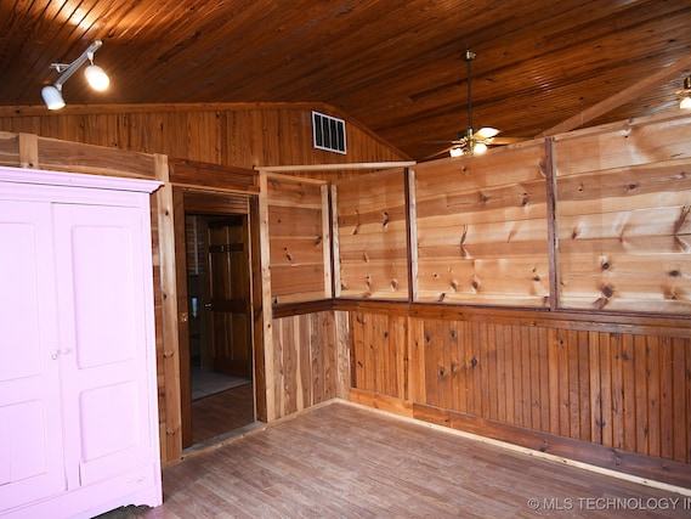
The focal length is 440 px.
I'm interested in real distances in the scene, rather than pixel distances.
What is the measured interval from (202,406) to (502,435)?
2.98 metres

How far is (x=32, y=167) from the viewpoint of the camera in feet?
8.62

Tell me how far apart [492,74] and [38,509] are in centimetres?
465

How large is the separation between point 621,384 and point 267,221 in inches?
119

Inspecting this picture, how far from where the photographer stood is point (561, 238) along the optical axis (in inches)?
115

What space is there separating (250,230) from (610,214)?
113 inches

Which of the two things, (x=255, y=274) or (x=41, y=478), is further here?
(x=255, y=274)

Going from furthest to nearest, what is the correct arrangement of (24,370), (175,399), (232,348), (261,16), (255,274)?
1. (232,348)
2. (255,274)
3. (175,399)
4. (261,16)
5. (24,370)

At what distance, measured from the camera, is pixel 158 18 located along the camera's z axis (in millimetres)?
2568

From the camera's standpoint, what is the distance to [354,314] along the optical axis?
14.4 ft

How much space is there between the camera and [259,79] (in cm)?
386

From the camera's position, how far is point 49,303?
7.67 ft

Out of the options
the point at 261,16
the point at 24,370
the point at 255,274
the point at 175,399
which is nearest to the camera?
the point at 24,370

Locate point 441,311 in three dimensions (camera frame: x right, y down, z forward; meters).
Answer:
(0.80, 0.43, 3.60)

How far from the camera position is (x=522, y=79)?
4223 millimetres

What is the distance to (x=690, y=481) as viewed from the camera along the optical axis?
2.47 m

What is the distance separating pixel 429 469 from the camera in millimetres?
2956

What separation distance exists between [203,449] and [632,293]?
3.27 meters

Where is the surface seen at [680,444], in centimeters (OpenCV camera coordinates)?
(198, 109, 251)

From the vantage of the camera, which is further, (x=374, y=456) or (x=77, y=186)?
(x=374, y=456)

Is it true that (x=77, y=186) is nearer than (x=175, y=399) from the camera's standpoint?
Yes

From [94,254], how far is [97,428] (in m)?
0.97

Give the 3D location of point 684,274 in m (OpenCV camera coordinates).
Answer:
(1.97, 0.08, 2.46)
